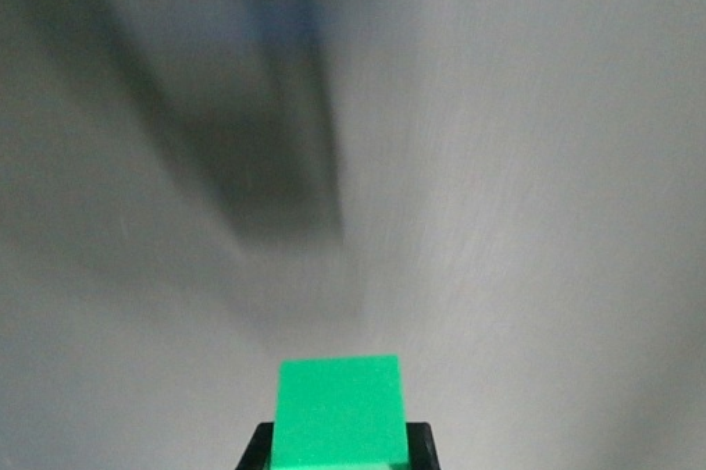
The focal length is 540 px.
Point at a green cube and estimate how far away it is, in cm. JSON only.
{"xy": [339, 460], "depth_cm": 12.7}
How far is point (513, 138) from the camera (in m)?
0.167
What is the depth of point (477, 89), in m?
0.154
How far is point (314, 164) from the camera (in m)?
0.167
